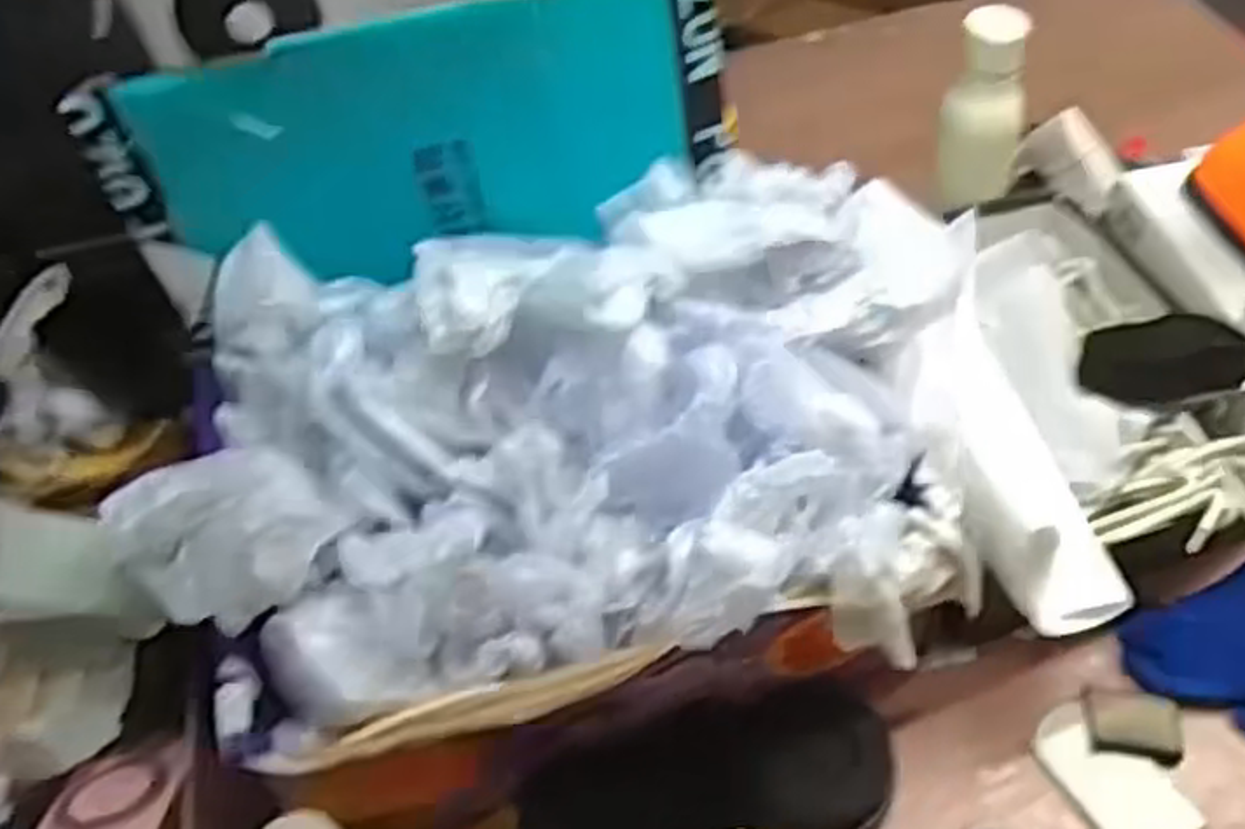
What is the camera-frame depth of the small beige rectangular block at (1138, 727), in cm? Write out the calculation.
Edge pixels: (1082, 712), (1184, 735)
True span parallel to the image plane ≈ 6.5 cm
Apparent span = √((1184 - 1082)² + (735 - 712)²) = 105 px
Focal length ≈ 1180 px
Distance from the camera = focal length · true span / apparent span = 1180 · 6.5 / 105 = 73.0 cm
